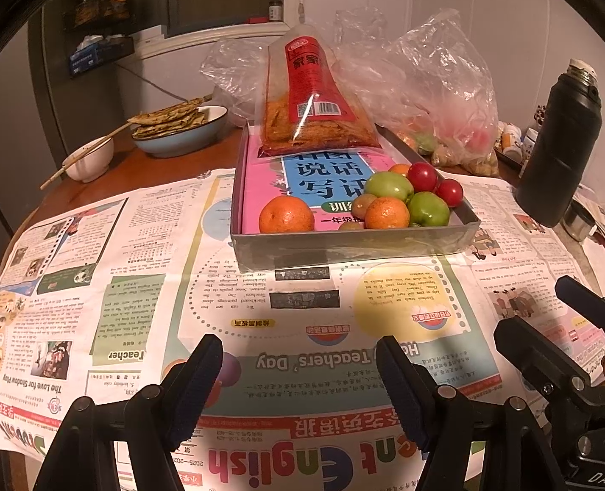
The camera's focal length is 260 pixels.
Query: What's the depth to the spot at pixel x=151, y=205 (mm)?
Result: about 287mm
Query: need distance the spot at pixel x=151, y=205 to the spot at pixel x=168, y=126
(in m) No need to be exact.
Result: about 0.19m
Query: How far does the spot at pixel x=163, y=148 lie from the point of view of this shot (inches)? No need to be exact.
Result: about 15in
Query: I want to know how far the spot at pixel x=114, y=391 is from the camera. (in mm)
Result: about 127mm
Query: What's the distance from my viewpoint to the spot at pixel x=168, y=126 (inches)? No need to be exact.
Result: about 15in
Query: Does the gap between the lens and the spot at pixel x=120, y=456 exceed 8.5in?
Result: nope
